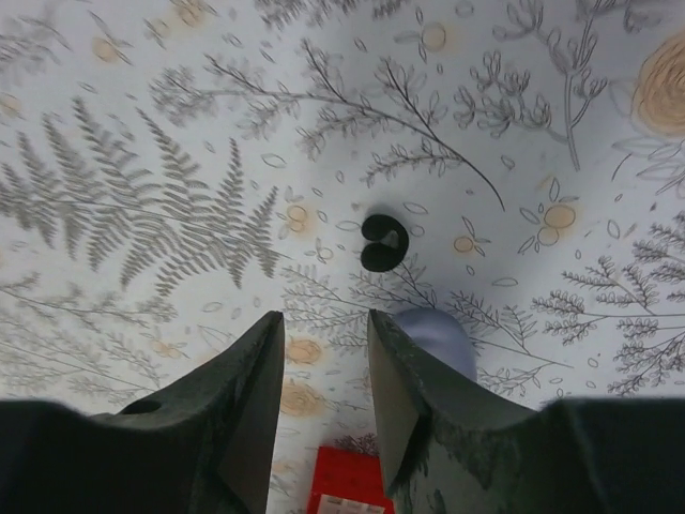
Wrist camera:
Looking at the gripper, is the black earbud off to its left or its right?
Right.
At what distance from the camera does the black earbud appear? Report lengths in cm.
20.9 cm.
